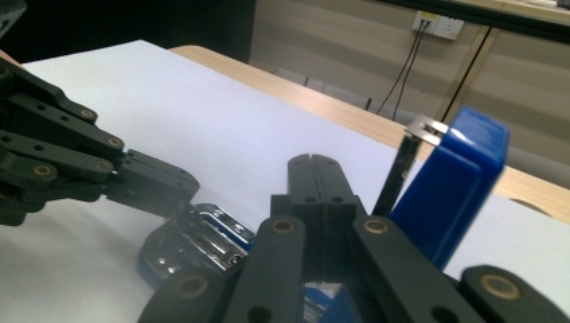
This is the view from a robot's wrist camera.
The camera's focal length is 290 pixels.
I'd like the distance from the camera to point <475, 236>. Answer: about 214 mm
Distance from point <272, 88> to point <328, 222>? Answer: about 368 mm
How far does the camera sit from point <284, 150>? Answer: about 272 mm
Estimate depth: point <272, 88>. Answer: about 422 mm
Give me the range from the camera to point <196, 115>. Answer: about 303 mm
